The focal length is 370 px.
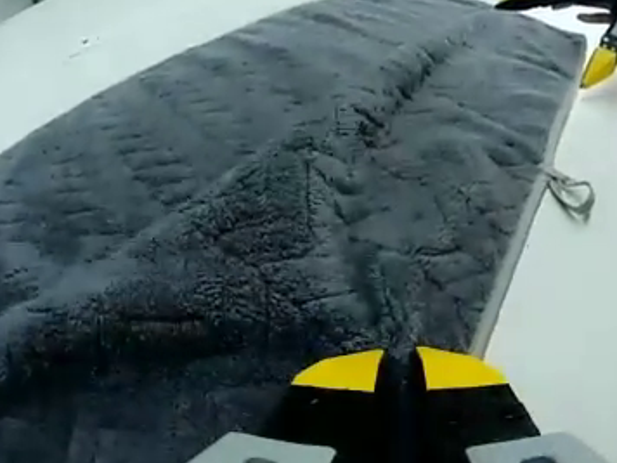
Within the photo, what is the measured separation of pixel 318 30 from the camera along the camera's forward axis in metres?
0.31

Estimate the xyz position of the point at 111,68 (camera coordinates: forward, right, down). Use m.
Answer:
(0.285, -0.194, -0.139)

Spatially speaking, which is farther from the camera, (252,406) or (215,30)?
(215,30)

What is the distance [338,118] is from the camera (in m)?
0.21

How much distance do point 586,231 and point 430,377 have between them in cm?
14.1

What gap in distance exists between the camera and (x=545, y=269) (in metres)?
0.15

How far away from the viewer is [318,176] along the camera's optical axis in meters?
0.18

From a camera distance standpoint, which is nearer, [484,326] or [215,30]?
[484,326]

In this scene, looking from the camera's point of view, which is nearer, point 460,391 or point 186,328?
point 460,391

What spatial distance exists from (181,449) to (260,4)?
1.431 feet

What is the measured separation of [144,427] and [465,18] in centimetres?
47.4

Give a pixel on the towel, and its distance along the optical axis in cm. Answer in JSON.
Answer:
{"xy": [267, 189], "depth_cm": 17.8}

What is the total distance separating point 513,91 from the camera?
244 mm

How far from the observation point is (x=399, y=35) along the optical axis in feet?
1.00

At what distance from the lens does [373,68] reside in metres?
0.26

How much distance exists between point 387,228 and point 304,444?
110 millimetres

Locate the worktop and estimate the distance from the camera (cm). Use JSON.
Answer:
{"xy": [597, 311], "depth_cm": 12.9}

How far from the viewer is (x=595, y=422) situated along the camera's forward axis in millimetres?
98

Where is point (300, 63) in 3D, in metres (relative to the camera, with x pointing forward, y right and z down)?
(0.265, -0.010, -0.128)
